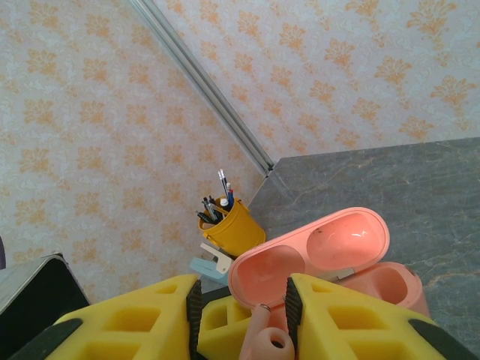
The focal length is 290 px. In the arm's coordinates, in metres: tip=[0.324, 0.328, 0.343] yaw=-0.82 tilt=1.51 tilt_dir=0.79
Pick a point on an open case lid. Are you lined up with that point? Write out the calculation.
Open case lid: pixel (315, 255)
Spot straight below the gripper: (275, 317)
Error right in the picture: about 0.021 m
Error up in the picture: about 0.015 m
Picture right, in the arm's axes = (cos(yaw), sin(yaw)) = (cos(-0.82), sin(-0.82)) = (0.682, -0.731)
Picture up, in the arm's axes = (-sin(yaw), cos(yaw)) = (0.731, 0.682)
Move = error right * picture right + error up * picture up = 0.021 * (0.682, -0.731) + 0.015 * (0.731, 0.682) = (0.025, -0.005) m
Target = tip + move = (0.324, 0.328) + (0.025, -0.005) = (0.349, 0.323) m
Length of the move = sqrt(0.025^2 + (-0.005)^2) = 0.025 m
Lined up (within 0.02 m)? 0.025 >= 0.02, so no
